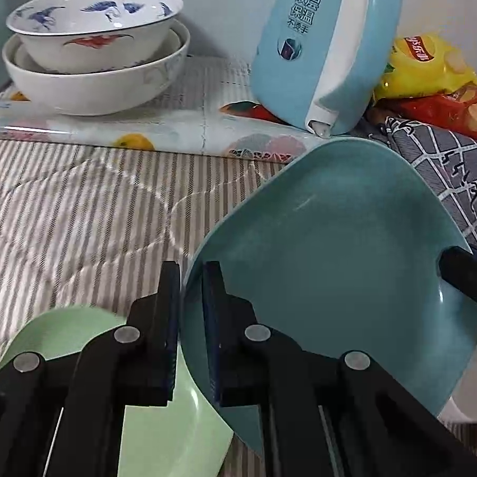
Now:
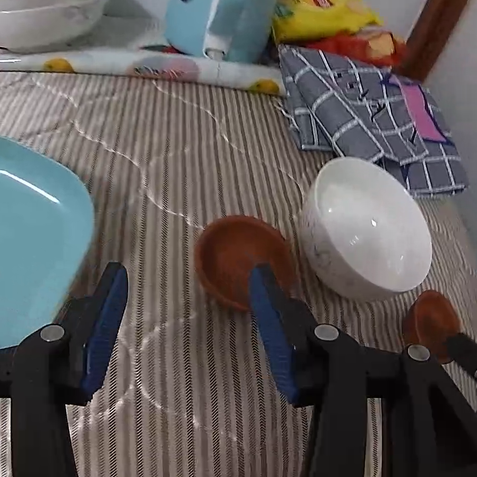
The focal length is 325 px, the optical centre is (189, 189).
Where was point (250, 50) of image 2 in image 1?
[354, 119]
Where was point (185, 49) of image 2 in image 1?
[282, 116]
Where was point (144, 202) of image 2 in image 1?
hidden
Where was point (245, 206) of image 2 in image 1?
hidden
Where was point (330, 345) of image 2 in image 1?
on the gripper
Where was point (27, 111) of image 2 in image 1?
[103, 213]
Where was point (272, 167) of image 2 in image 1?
hidden
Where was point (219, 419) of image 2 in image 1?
out of view
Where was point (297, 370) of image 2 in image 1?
on the gripper
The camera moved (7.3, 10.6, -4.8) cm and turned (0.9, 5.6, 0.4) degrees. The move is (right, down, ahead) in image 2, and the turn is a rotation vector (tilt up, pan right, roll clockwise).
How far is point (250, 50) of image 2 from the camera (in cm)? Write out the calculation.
In image 1: (354, 119)
Lens distortion: too large to triangulate
Depth by eye ≈ 39.1 cm
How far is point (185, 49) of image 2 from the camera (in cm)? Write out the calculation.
In image 1: (282, 116)
Lens distortion: too large to triangulate
Depth by eye ≈ 39.0 cm
